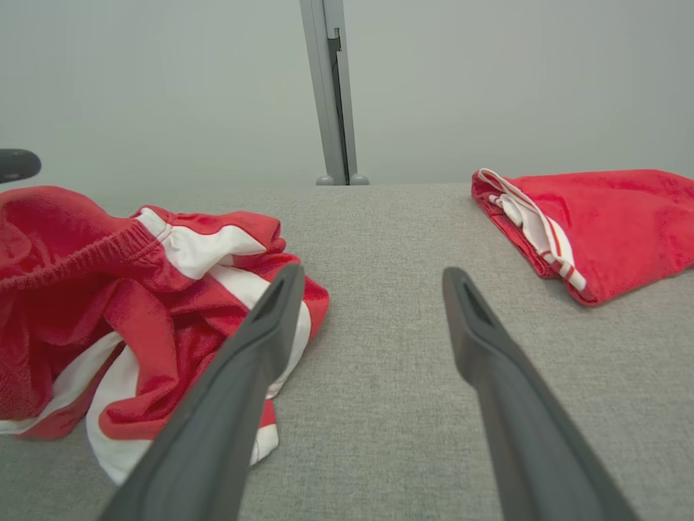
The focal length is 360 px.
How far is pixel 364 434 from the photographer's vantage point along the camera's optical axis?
0.188m

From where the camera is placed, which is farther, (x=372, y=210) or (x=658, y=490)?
(x=372, y=210)

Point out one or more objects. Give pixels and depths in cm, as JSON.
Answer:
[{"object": "garment", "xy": [61, 282], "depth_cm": 18.0}]

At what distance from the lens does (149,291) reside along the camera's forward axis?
0.201 meters

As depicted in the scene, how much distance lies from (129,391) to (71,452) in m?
0.052

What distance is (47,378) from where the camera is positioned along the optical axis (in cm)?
19.8

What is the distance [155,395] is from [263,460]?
62mm

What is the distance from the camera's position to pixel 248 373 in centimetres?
7.1

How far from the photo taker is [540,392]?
6.5 centimetres

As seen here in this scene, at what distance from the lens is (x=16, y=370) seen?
0.175 m

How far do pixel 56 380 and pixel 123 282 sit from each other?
0.227 ft

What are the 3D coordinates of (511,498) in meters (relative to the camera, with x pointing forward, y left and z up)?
(0.059, -0.029, -0.041)

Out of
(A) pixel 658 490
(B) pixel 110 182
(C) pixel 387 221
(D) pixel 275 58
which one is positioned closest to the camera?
(A) pixel 658 490

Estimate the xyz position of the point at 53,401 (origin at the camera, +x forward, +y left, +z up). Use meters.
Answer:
(0.198, 0.158, -0.076)

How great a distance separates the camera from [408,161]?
68.0cm

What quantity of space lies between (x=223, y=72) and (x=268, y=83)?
0.081 m

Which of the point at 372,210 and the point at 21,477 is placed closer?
the point at 21,477

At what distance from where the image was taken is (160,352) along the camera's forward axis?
186mm
